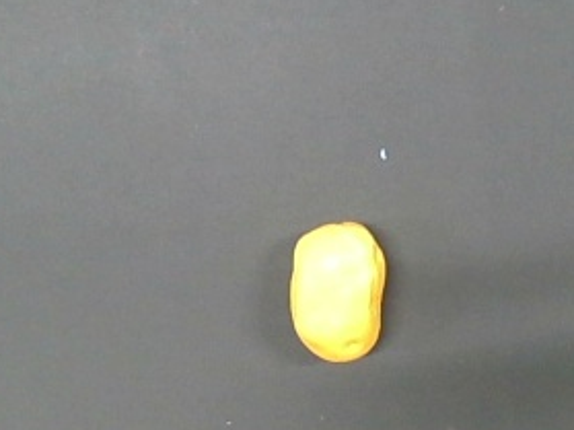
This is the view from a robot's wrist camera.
Question: How far does point [108, 89] sit from the potato @ [336, 293]? Write "N/A" for anything that's not in the picture.
Answer: 205 millimetres

